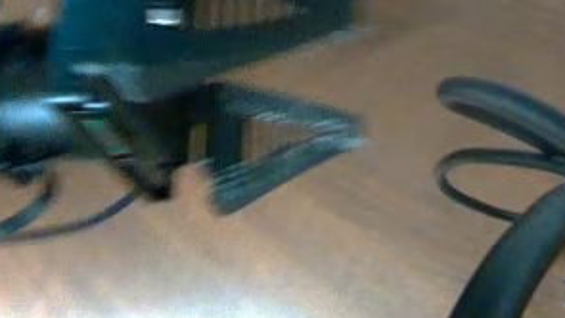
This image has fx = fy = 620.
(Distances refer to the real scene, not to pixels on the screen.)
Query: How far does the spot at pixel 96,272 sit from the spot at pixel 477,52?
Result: 0.410 m
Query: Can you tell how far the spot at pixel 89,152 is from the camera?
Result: 0.252 m
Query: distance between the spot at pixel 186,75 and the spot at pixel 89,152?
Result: 0.069 m
